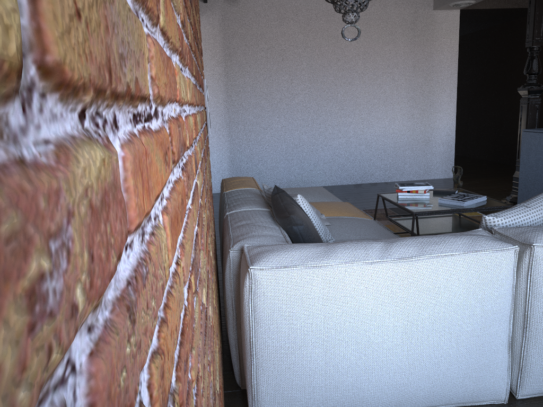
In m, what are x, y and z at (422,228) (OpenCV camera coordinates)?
(1.19, 0.17, 3.72)

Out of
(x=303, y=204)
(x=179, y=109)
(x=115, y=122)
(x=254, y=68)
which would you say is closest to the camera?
(x=115, y=122)

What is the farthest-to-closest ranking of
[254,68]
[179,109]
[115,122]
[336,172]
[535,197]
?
1. [336,172]
2. [254,68]
3. [535,197]
4. [179,109]
5. [115,122]

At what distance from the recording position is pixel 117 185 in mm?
195

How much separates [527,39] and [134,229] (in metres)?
5.81

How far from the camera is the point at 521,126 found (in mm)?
5187

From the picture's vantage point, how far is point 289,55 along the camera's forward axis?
257 inches

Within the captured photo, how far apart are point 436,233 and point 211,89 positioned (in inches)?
159

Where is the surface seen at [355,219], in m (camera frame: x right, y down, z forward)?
(0.58, 0.09, 3.27)

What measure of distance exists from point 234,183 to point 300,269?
1944 mm

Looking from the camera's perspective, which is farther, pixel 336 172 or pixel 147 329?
pixel 336 172

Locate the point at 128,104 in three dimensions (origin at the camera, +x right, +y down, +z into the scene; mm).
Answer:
(-76, -54, 250)

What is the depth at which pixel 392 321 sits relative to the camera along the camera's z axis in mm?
1689

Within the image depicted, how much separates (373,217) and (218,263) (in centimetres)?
193

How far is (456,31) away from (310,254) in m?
6.22

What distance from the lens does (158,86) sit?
369 millimetres

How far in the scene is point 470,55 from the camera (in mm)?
9256

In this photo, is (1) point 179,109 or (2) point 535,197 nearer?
(1) point 179,109

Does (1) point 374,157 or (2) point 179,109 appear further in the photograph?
(1) point 374,157

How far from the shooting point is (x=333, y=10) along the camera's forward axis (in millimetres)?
6476

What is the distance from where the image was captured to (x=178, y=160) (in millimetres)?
521

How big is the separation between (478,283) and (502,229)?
1.14ft

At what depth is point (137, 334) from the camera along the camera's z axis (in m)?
0.22
